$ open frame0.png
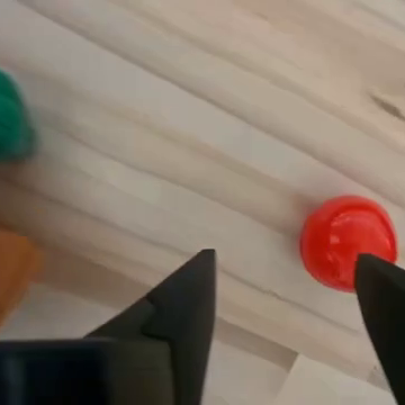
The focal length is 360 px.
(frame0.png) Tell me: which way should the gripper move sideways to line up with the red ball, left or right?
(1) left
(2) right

(2) right

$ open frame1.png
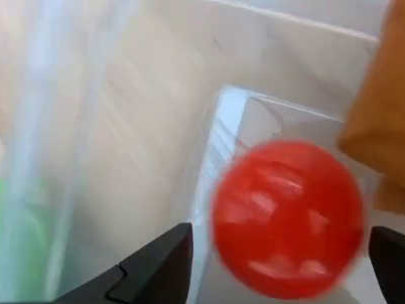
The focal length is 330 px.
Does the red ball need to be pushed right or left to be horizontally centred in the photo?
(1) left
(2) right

(1) left

